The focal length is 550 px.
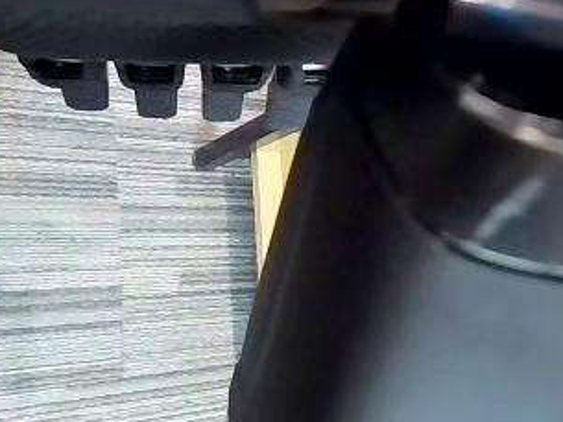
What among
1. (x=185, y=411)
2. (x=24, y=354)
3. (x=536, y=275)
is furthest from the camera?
(x=185, y=411)

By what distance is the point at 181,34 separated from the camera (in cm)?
5.9

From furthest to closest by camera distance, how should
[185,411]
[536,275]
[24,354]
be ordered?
[185,411] → [24,354] → [536,275]

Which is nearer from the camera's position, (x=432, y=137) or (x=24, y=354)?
(x=432, y=137)

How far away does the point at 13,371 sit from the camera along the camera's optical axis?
1.672 ft

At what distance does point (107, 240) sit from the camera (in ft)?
1.874

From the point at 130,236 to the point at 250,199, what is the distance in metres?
0.160

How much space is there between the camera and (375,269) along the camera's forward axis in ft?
0.147

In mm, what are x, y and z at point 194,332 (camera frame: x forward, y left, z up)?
(622, 100, -139)

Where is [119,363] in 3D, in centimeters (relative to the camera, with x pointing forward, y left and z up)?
(57.0, 17.3, -16.3)

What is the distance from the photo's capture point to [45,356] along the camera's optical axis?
52.7 centimetres

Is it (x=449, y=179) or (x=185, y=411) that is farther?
(x=185, y=411)

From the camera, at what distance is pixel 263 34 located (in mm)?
57

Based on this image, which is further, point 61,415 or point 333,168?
point 61,415

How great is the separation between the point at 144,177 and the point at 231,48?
556 mm

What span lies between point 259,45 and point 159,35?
11mm

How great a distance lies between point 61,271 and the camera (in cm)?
54.1

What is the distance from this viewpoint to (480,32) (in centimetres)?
4.8

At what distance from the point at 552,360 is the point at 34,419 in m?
0.575

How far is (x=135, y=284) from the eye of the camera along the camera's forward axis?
58.5cm

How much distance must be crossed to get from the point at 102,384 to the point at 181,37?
56.4 centimetres

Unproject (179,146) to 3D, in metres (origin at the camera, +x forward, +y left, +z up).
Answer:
(0.626, 0.119, 0.075)

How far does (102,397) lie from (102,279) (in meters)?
0.121
